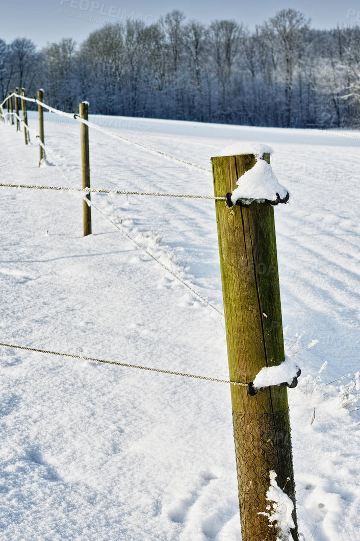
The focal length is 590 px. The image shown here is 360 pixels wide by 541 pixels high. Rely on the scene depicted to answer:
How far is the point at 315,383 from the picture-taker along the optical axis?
3.15 meters

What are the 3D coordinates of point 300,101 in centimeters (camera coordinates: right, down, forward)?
(977, -1354, 4977)

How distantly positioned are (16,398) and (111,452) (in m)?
0.69

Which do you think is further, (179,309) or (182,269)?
(182,269)

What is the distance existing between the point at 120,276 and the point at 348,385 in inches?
93.2

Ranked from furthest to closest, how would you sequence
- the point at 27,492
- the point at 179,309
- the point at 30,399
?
the point at 179,309
the point at 30,399
the point at 27,492

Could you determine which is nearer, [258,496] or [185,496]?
[258,496]

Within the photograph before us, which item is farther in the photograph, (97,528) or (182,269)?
(182,269)

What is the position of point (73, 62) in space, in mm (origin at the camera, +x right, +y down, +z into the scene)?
(-9500, -18446, 54964)

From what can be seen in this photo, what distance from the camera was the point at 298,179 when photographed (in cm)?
1074

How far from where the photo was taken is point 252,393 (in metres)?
1.87

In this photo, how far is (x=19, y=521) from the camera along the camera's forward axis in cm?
221

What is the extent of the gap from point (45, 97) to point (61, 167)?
48905 millimetres

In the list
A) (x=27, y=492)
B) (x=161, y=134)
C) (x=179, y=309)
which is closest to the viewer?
(x=27, y=492)

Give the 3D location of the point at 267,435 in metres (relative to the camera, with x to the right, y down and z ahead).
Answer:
(0.29, 0.55, 1.92)

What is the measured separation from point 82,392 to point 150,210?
4713mm

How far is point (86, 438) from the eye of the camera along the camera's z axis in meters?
2.79

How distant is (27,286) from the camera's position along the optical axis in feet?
15.3

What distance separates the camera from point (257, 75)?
54.3 m

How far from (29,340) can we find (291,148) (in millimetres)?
13936

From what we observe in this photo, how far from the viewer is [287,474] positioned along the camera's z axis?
6.47ft

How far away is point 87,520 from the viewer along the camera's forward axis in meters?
2.25

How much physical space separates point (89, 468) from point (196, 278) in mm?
2720
